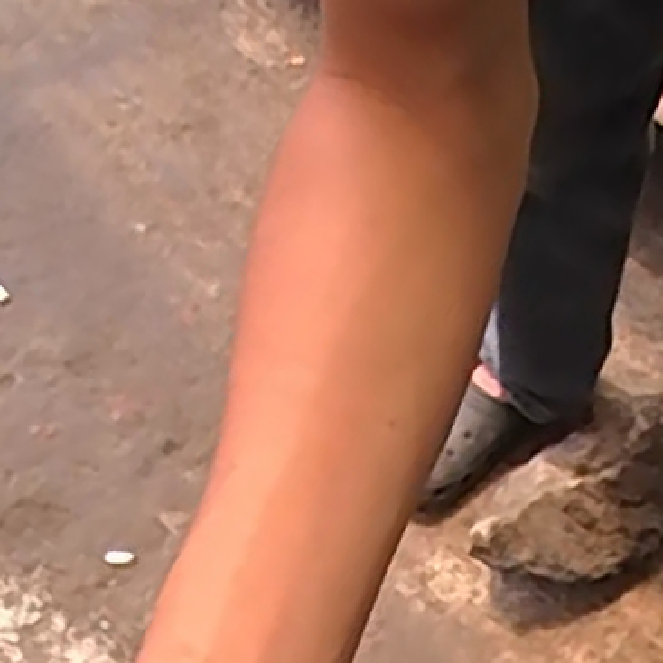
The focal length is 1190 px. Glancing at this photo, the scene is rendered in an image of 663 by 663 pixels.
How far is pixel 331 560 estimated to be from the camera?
1.009ft

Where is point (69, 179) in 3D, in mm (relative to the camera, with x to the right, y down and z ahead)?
(-306, -176, 1402)

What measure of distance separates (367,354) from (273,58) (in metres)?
1.262

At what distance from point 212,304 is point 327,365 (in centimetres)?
98.1

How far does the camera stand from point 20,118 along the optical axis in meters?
1.467

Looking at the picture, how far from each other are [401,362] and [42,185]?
1137mm

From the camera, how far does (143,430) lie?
1171 millimetres

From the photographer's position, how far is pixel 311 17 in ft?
5.225

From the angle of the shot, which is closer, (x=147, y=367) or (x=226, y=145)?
(x=147, y=367)

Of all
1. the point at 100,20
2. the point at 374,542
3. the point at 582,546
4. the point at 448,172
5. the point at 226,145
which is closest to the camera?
the point at 374,542

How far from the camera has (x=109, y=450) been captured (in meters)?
1.157

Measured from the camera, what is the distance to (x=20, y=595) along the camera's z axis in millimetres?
1064

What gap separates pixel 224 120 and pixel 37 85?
243 mm

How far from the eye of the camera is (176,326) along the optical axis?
1.280 m

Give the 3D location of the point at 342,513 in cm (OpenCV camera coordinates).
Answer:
(0.3, 4.8, 31.3)

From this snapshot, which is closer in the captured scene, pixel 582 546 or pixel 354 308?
pixel 354 308

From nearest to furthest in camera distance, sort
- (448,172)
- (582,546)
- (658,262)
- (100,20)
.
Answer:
(448,172) < (582,546) < (658,262) < (100,20)

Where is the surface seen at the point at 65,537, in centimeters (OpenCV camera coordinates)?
(-24.9, 19.3, 110.0)

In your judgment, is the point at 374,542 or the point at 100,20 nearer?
the point at 374,542

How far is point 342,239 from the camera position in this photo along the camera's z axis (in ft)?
1.114

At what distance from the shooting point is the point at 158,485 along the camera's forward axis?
113.2 centimetres

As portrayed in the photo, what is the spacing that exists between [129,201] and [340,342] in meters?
1.104

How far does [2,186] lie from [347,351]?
1.157m
